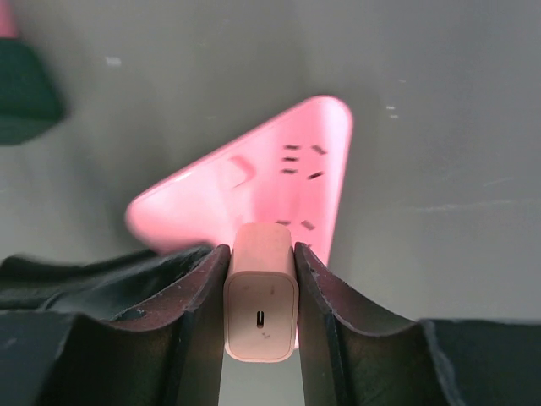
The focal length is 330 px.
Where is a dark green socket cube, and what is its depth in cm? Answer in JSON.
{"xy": [30, 101], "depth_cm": 21.6}
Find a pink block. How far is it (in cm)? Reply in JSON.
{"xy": [279, 173], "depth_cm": 18.4}
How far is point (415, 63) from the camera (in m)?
0.181
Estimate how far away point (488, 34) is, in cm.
16.9
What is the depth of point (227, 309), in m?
0.118
